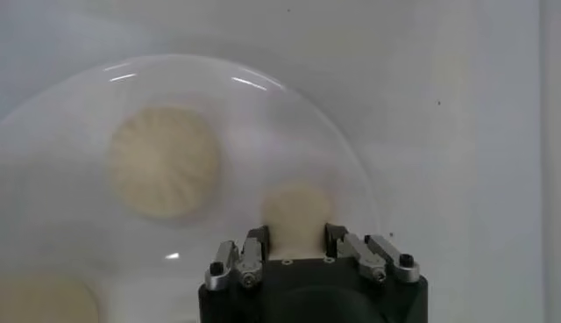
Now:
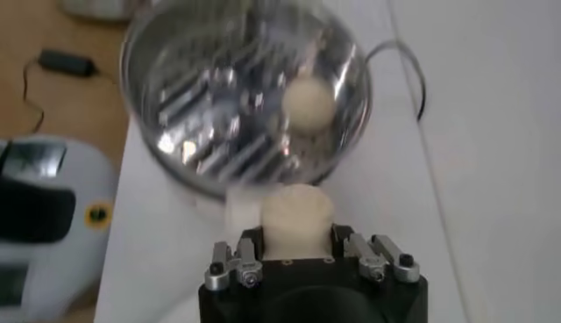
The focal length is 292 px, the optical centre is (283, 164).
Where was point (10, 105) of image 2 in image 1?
out of view
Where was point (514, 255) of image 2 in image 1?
out of view
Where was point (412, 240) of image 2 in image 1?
[489, 58]
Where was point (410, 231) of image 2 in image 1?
[490, 43]
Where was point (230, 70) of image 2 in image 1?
out of view
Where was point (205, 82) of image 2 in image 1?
out of view
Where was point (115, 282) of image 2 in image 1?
out of view
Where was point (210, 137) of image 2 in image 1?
out of view
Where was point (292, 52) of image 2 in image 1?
out of view
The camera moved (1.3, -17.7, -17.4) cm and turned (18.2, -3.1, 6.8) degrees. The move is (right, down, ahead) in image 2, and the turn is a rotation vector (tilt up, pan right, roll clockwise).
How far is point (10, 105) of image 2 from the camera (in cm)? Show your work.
In image 1: out of view, so can't triangulate
Estimated depth ≈ 125.9 cm
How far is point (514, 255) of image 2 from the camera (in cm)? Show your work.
In image 1: out of view, so can't triangulate
Estimated depth ≈ 52.2 cm
